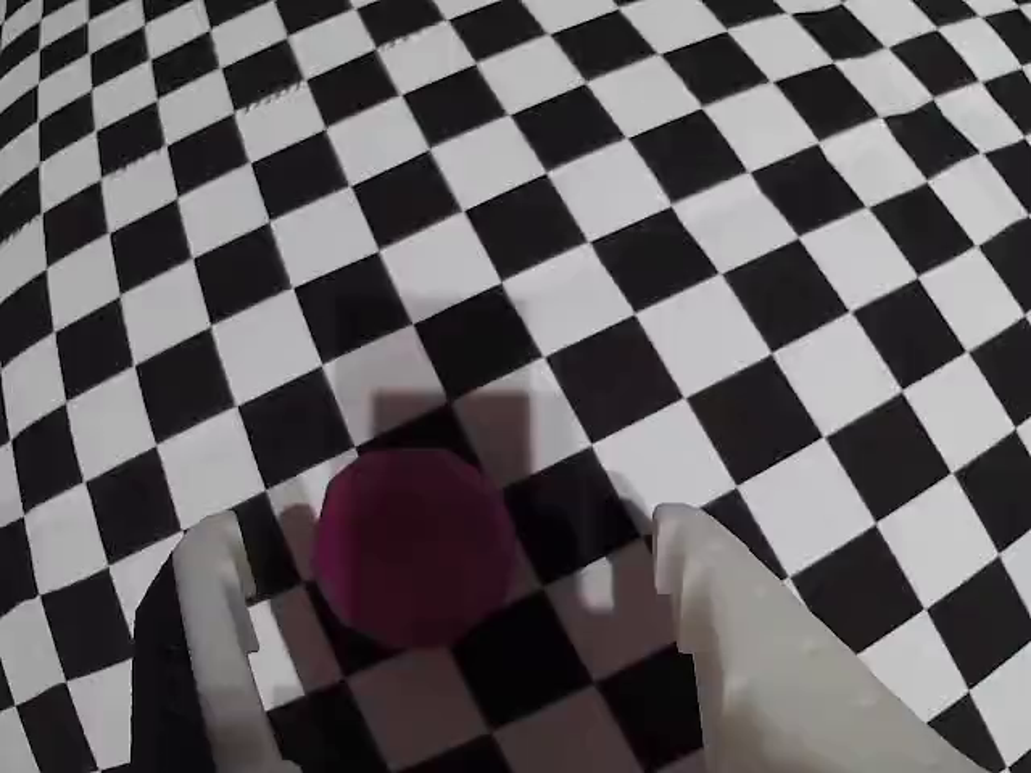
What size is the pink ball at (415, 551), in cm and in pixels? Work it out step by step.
True size ≈ 3.4 cm
Edges: (357, 455), (465, 633)
Size in the image = sqrt((465 - 357)^2 + (633 - 455)^2) = 208 px
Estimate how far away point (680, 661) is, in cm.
15.1
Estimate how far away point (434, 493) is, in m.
0.135
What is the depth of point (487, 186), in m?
0.191
